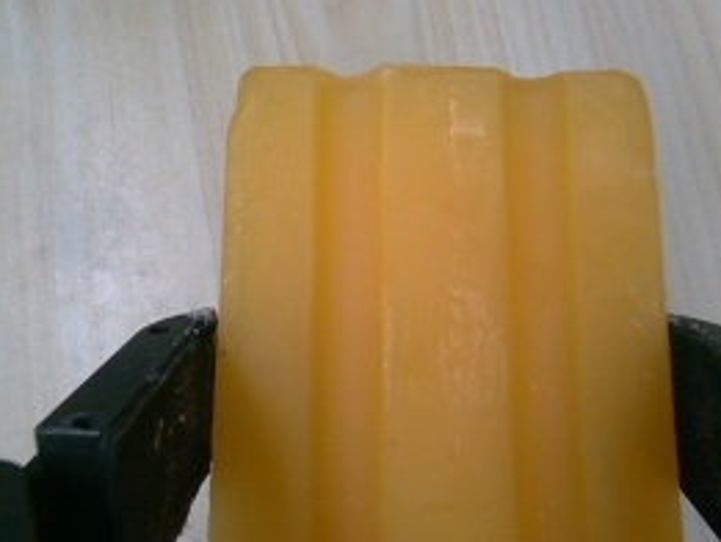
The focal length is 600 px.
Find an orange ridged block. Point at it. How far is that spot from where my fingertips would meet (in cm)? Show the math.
Where the fingertips would meet: pixel (422, 336), depth ≈ 11.2 cm
Orange ridged block: pixel (446, 460), depth ≈ 7.9 cm
Forward = object depth − fingertip depth = 7.9 − 11.2 = -3.3 cm
Right of the fingertips ≈ 0.1 cm
Down from the fingertips ≈ 1.4 cm
Distance = √(forward² + right² + down²) = √((-3.3)² + 0.1² + 1.4²) = 3.6 cm
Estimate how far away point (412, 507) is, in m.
0.077
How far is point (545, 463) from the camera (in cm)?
8.0
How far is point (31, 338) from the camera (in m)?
0.177
